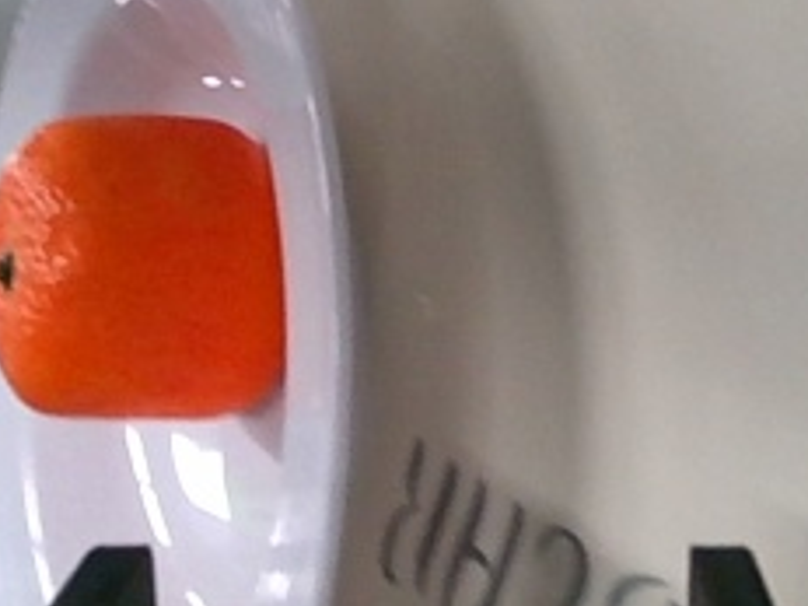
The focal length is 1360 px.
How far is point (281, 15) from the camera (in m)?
0.239
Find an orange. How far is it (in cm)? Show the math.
Location: (138, 267)
Endpoints: (136, 117), (136, 418)
Apparent size = 418 - 117 = 301 px
Physical size ~ 6.1 cm
Distance = focal length * physical size / apparent size = 1360 * 6.1 / 301 = 27.6 cm
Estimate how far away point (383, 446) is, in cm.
26.2
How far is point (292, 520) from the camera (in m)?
0.224
